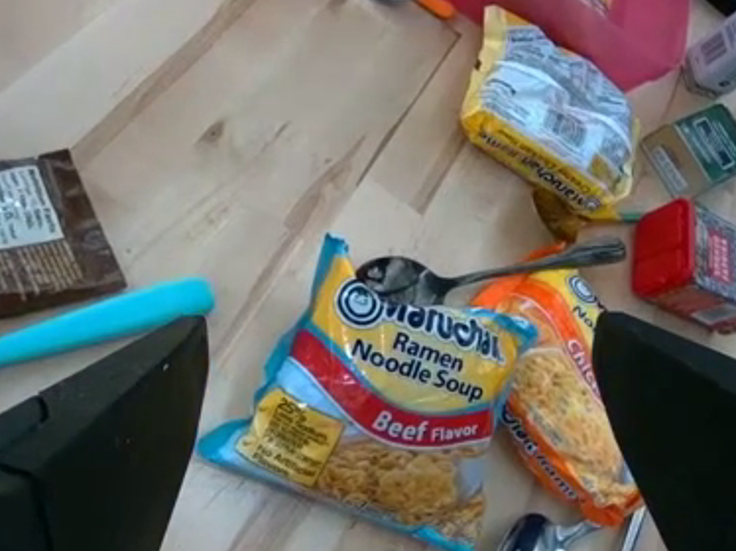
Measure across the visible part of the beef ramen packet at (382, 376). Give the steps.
Real size: about 9.6 cm
Edge pixels: (335, 502), (409, 305)
Size in pixels = sqrt((409 - 335)^2 + (502 - 305)^2) = 210 px
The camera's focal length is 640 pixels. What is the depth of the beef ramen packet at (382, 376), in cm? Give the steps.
Depth = focal length * real size / size in pixels = 640 * 9.6 / 210 = 29.3 cm
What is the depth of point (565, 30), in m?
0.459
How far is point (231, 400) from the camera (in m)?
0.305
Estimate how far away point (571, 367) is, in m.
0.348
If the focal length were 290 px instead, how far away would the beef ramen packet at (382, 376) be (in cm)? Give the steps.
Depth = focal length * real size / size in pixels = 290 * 9.6 / 210 = 13.3 cm
